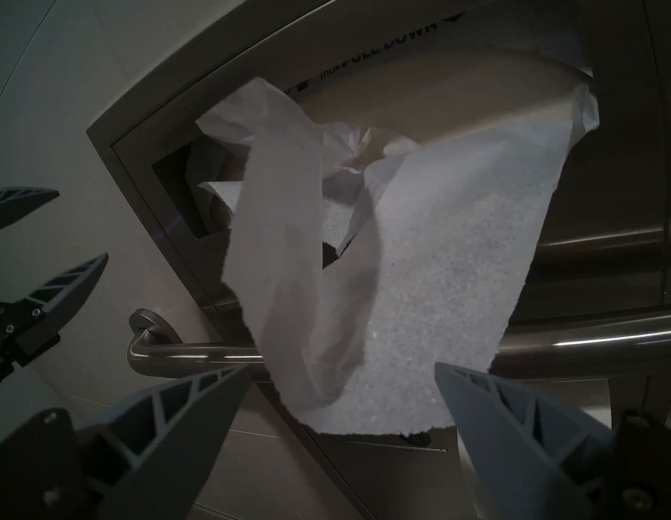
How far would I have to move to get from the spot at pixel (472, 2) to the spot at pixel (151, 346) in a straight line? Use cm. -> 43.9 centimetres
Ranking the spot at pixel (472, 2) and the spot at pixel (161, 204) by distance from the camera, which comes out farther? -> The spot at pixel (161, 204)
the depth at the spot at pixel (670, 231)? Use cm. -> 17.3 centimetres
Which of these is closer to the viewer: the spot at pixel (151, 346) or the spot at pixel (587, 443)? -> The spot at pixel (587, 443)
